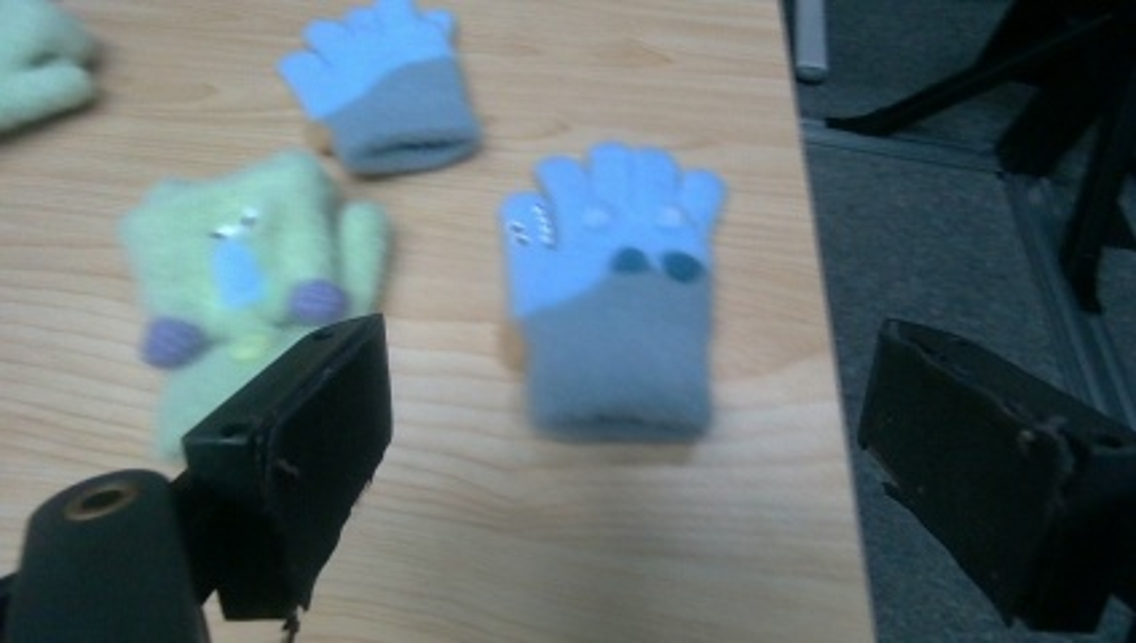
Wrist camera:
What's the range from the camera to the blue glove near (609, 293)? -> 19.7 cm
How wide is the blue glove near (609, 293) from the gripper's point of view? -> 7.0 cm
